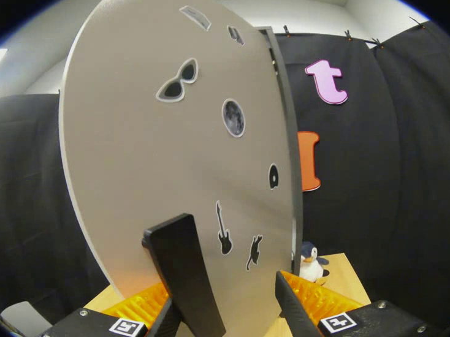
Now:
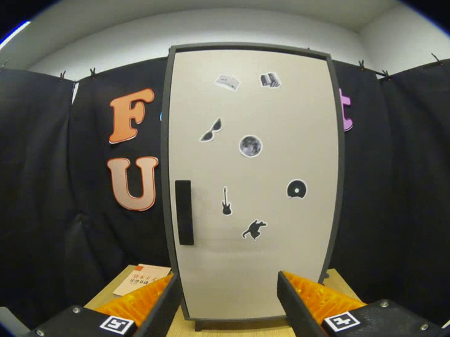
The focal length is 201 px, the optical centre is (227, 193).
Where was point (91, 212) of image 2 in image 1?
hidden
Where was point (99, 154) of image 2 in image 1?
hidden
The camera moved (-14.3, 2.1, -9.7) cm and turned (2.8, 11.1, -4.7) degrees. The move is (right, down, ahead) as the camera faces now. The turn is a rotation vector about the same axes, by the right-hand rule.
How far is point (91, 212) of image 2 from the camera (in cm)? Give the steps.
In image 1: hidden, so can't triangulate
Depth by eye ≈ 96.7 cm
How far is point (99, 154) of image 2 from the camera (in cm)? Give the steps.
In image 1: hidden, so can't triangulate
Depth by eye ≈ 92.6 cm
